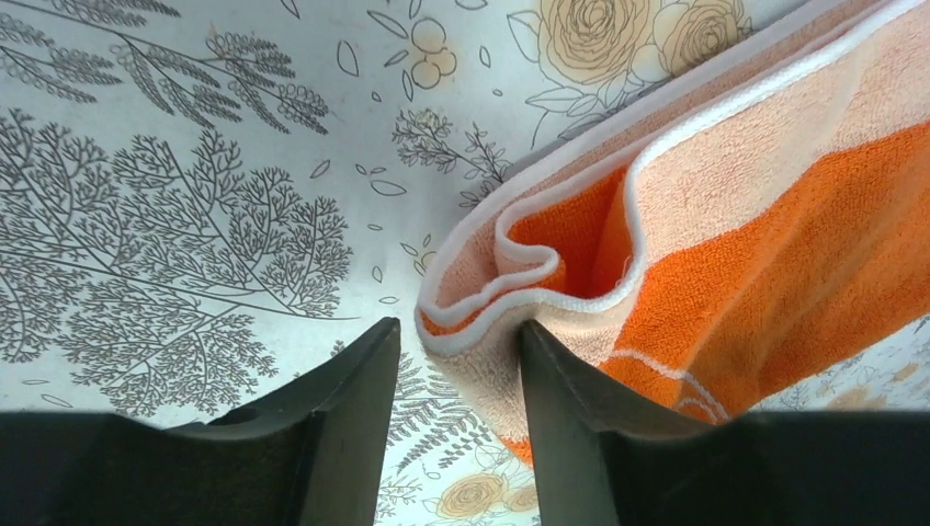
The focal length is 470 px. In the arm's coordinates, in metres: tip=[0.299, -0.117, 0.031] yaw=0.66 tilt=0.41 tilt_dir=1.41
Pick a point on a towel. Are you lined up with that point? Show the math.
Towel: at (709, 240)
Going straight down, the gripper lands at: (459, 329)
Error right in the image ≈ 0.105 m
Error up in the image ≈ 0.007 m
Image right, in the arm's axes = (cos(yaw), sin(yaw)) = (cos(0.66), sin(0.66)) = (0.790, 0.613)
Image up, in the arm's axes = (-sin(yaw), cos(yaw)) = (-0.613, 0.790)
Move = error right × image right + error up × image up = 0.105 × (0.790, 0.613) + 0.007 × (-0.613, 0.790) = (0.079, 0.070) m
Target = tip + move = (0.299, -0.117) + (0.079, 0.070) = (0.378, -0.047) m
Length of the move = √(0.079² + 0.070²) = 0.106 m
Lined up (within 0.02 m)? 0.106 ≥ 0.02, so no
